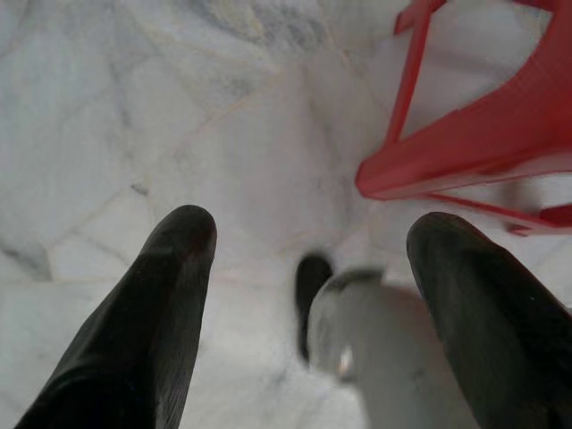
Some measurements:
Let me know the depth of the spot at pixel <127, 54>. Answer in inches. Digits only.
24.7
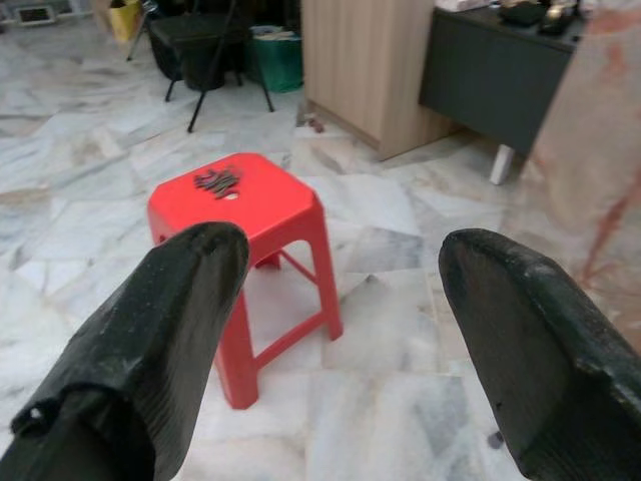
Let me know the depth of the spot at pixel <183, 430>. Answer in inches. Digits only.
2.7
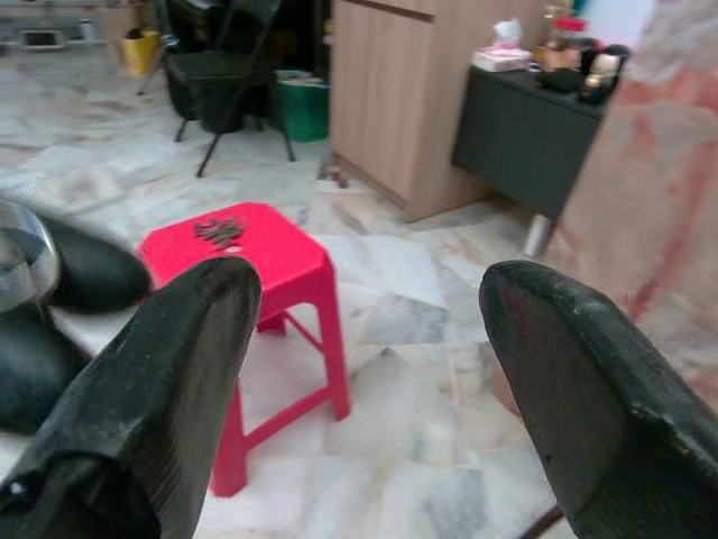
Let me know the depth of the spot at pixel <651, 366>. Answer in inches. Digits only.
2.4
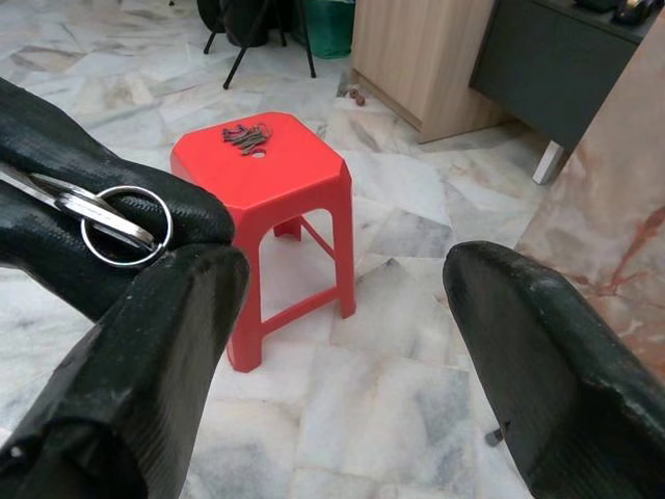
Let me know the depth of the spot at pixel <608, 254>. Answer in inches. Digits only.
22.8
